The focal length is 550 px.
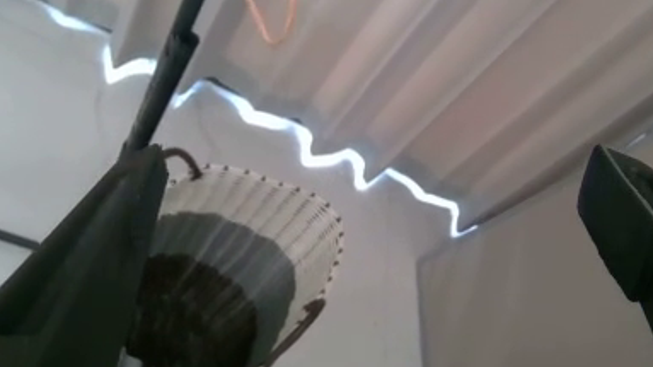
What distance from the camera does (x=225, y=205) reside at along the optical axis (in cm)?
98.9

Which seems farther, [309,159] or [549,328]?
[309,159]

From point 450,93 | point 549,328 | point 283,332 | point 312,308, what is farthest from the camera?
point 450,93

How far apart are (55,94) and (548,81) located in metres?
1.22

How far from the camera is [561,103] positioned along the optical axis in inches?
58.22

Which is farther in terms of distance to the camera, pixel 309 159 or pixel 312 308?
pixel 309 159

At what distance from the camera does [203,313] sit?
1.18m

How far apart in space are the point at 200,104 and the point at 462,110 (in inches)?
28.32

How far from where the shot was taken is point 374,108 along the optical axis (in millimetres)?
1523

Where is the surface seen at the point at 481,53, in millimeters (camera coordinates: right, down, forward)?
(377, -316, 1340)

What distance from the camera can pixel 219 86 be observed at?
1.57m

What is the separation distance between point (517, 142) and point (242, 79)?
80.7 cm

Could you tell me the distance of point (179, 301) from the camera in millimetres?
1179

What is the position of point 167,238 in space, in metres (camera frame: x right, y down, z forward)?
(-0.296, 0.102, 1.040)

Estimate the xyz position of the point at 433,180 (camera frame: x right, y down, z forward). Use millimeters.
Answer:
(339, -11, 1749)

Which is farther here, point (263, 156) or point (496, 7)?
point (263, 156)

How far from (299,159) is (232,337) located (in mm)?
614

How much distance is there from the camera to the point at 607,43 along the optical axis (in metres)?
1.32

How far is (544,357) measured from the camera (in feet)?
3.89

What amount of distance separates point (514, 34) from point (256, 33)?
2.056 ft

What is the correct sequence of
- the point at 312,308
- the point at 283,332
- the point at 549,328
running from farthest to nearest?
1. the point at 549,328
2. the point at 283,332
3. the point at 312,308

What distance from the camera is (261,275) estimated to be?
1108mm

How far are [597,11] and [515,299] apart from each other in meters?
0.70
